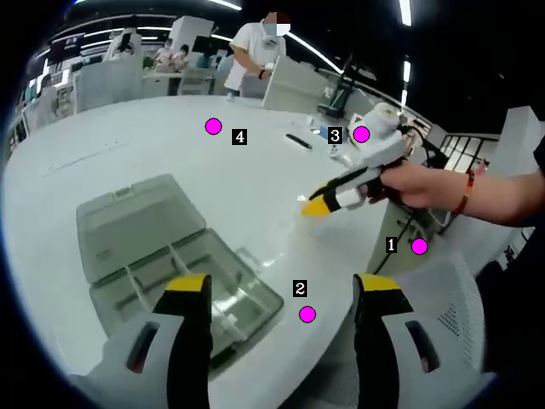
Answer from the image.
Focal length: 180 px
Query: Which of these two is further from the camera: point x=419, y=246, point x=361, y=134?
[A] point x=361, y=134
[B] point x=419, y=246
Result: [B] point x=419, y=246
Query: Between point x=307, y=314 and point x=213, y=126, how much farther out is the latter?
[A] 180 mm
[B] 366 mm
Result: [B] 366 mm
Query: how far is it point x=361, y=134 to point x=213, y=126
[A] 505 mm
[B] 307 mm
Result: [A] 505 mm
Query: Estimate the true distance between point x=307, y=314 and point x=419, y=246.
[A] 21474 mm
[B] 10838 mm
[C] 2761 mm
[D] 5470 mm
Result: [C] 2761 mm
